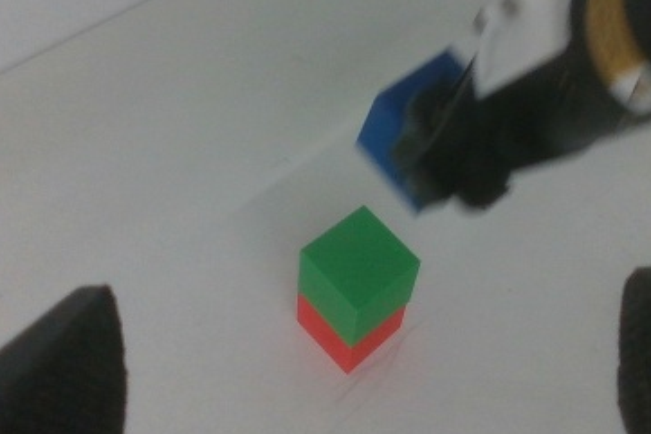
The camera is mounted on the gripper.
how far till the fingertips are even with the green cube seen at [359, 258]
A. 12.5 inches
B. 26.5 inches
A
